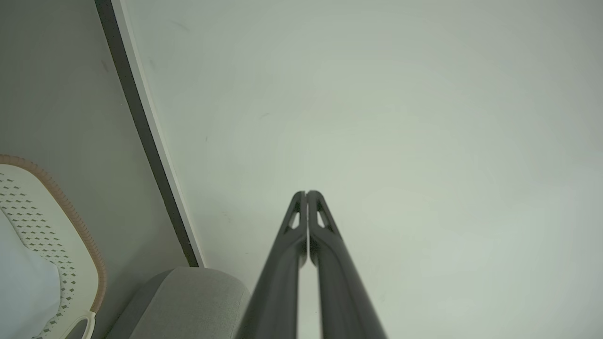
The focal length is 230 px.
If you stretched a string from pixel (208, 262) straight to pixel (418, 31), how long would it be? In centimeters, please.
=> approximately 102.7 cm
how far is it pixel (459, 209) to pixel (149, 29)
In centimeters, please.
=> approximately 100.5 cm
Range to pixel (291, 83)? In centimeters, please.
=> approximately 57.5 cm
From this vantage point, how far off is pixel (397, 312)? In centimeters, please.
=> approximately 104.9 cm
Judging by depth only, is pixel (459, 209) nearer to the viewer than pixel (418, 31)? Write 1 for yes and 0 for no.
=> 0
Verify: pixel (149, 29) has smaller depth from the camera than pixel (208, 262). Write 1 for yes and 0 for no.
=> 1
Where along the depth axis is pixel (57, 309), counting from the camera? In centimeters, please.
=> approximately 35.5 cm
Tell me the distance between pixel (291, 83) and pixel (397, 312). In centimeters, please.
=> approximately 108.8 cm
